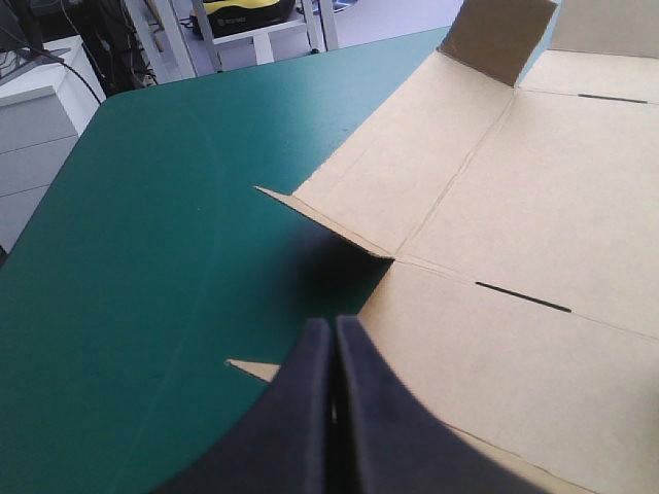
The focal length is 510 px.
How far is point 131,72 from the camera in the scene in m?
2.39

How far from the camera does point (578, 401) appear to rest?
27.1 cm

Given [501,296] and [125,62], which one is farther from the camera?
[125,62]

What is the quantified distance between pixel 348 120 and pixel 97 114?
35.6 centimetres

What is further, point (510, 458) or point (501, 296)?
point (501, 296)

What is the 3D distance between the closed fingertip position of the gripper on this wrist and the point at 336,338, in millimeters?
18

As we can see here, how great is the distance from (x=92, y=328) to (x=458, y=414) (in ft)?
0.88

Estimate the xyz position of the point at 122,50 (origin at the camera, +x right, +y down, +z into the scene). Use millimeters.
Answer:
(-927, -780, 2343)

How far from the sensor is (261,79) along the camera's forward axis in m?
0.69

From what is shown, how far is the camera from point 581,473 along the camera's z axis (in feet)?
0.80

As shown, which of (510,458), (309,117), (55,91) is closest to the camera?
(510,458)

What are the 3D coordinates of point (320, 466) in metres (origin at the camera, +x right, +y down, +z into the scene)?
(-0.001, 0.031, 0.065)

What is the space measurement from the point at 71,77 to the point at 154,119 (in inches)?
41.04

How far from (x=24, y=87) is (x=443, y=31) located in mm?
1145

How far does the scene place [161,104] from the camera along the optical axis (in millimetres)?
679

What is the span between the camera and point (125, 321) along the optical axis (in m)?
0.38

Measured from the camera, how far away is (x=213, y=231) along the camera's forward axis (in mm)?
449

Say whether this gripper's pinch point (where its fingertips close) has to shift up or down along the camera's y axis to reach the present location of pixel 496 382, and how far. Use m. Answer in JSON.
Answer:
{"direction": "down", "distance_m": 0.058}

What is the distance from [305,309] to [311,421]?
0.29 meters

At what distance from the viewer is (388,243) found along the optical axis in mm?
366

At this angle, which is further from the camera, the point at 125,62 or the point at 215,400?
the point at 125,62

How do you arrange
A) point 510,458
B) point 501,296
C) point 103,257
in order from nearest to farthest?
1. point 510,458
2. point 501,296
3. point 103,257

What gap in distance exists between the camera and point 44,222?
1.659 ft

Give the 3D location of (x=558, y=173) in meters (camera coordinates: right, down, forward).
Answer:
(0.184, -0.038, 0.404)

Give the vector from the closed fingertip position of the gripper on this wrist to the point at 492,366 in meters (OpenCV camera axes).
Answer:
(0.094, 0.052, 0.173)

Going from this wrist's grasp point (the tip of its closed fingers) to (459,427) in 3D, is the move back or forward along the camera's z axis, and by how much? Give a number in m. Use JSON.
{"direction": "forward", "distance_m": 0.149}

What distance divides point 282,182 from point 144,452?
26.4cm
